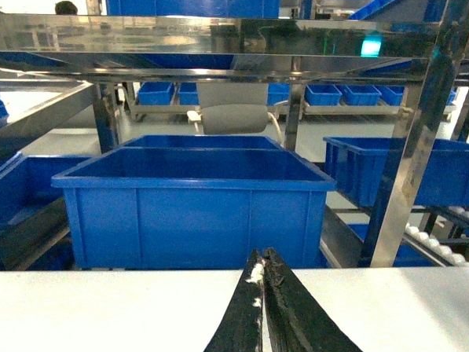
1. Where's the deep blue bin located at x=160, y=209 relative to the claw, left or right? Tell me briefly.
left
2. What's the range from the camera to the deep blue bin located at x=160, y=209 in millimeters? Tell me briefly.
523 mm.
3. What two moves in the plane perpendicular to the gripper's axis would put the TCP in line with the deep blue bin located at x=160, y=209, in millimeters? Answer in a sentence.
Shift 127 mm to the left and 227 mm down.
